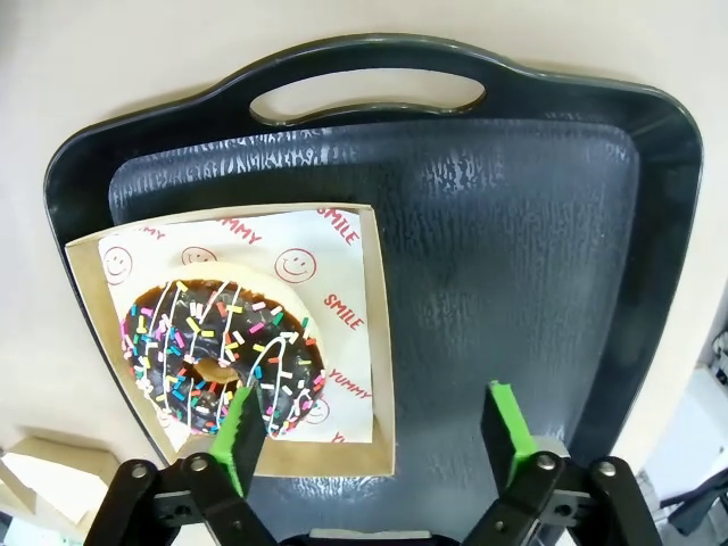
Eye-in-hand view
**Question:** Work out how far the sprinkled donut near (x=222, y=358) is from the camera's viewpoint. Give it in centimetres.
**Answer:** 15.2 cm.

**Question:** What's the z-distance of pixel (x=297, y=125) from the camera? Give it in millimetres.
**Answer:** 148 mm.

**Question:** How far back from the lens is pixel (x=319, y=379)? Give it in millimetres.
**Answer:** 166 mm.

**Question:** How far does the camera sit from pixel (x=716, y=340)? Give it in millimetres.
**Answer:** 1352 mm.

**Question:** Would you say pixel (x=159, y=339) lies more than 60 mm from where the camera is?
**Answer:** Yep.

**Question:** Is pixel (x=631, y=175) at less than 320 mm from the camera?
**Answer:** Yep.

